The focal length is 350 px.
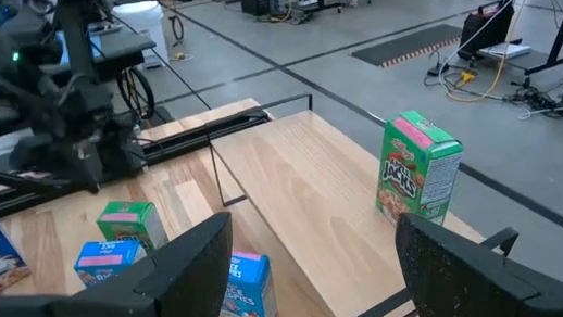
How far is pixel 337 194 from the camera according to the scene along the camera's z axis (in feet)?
1.52

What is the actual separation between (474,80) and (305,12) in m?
2.56

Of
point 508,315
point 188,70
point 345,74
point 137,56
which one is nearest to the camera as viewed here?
point 508,315

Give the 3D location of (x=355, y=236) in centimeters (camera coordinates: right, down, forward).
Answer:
(8.6, 9.0, 40.4)

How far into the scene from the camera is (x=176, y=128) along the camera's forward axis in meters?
0.92

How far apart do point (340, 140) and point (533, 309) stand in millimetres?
524

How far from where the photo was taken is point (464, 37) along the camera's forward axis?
3056 millimetres

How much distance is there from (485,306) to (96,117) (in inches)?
21.69

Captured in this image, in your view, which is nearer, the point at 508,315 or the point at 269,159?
the point at 508,315

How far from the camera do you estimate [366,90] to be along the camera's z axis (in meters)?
2.92

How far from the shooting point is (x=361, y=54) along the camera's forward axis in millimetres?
3581

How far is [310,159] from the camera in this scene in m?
0.54

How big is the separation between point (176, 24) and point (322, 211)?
489.0 centimetres

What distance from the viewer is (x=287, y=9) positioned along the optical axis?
486.7 cm

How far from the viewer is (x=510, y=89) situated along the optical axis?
2.73m

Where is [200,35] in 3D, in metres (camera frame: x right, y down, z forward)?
(-1.057, -1.610, 4.647)

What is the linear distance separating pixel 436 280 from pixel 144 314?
65 mm

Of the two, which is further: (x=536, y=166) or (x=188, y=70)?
(x=188, y=70)

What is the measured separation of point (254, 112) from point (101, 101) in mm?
472

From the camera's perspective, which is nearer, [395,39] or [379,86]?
[379,86]

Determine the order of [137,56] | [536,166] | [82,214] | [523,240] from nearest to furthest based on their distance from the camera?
[82,214] < [137,56] < [523,240] < [536,166]

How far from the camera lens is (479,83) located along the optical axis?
112.84 inches

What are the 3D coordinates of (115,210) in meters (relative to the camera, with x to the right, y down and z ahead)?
(-0.242, 0.075, 0.512)
